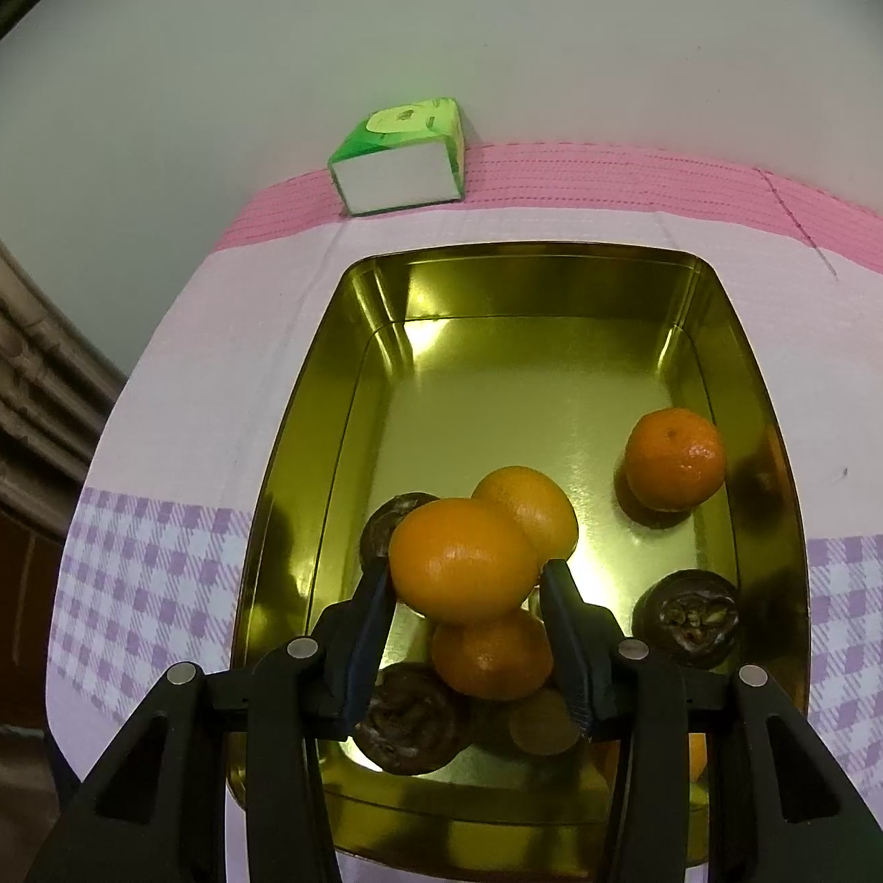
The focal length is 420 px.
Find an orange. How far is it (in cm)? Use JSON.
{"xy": [462, 562], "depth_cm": 10.0}
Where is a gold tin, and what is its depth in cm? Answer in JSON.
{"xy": [458, 363], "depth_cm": 19.9}
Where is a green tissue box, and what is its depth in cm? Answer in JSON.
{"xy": [401, 157], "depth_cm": 24.4}
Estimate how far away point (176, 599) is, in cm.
16.3
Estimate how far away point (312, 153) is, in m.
0.34
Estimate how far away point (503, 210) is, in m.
0.27
